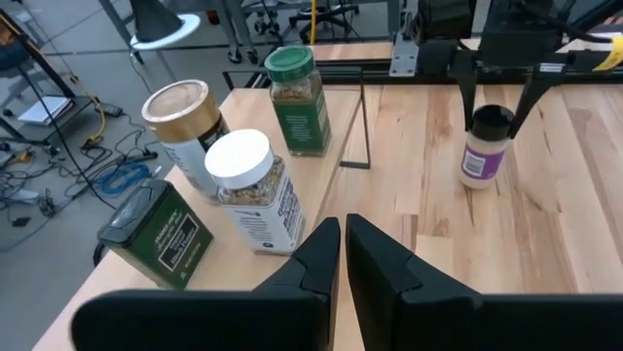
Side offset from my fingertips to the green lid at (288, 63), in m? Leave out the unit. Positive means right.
-0.033
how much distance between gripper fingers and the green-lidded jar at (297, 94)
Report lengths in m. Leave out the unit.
0.205
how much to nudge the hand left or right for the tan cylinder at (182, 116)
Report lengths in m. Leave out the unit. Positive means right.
-0.114
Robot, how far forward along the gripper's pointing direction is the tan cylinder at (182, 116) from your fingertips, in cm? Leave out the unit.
15.1
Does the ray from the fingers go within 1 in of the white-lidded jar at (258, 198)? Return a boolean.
false
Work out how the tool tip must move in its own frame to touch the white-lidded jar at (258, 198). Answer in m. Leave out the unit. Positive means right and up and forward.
(-0.048, -0.030, 0.099)
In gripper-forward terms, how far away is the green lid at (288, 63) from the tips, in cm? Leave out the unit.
19.6
